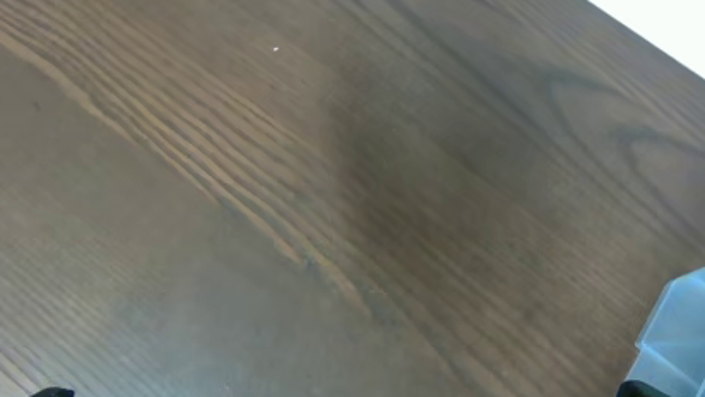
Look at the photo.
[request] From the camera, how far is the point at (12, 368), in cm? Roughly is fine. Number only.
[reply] 35
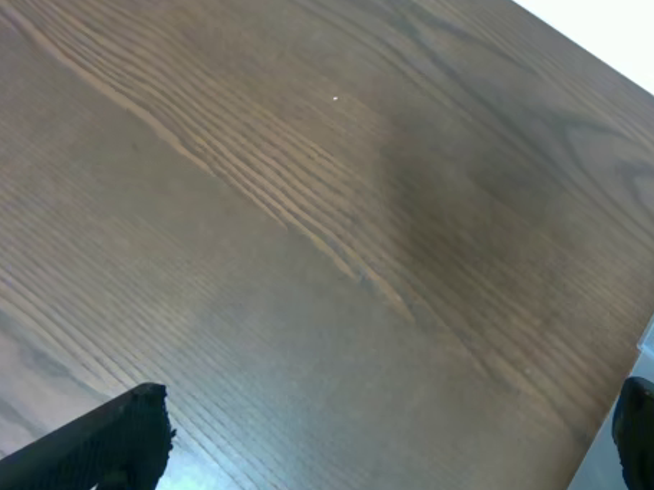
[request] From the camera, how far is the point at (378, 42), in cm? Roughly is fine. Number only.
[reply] 46
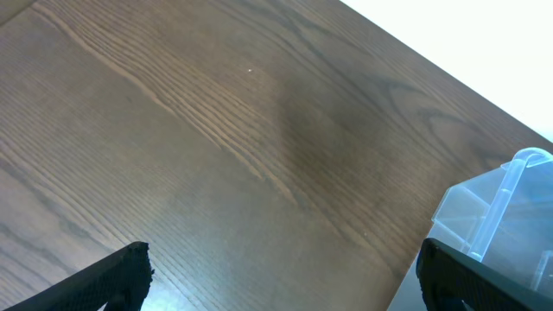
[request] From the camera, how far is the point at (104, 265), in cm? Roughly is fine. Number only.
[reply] 8
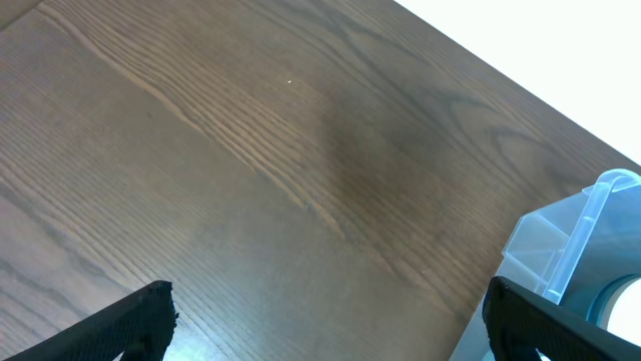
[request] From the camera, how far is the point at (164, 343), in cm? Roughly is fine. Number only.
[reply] 9
